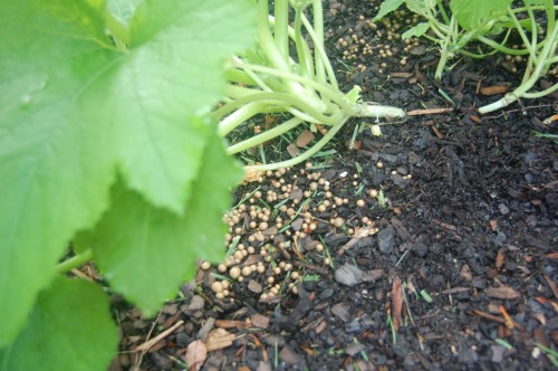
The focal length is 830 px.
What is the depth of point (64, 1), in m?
0.715
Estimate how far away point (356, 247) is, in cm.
86.9
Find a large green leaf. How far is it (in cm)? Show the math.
Pixel: (162, 235)
Endpoints: (108, 279), (238, 170)
Size in the image = √((238 - 108)² + (279 - 170)²) = 170 px
Real size ≈ 14.0 cm
Distance = focal length × real size / size in the image = 830 × 14.0 / 170 = 68.4 cm
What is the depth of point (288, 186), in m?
0.930
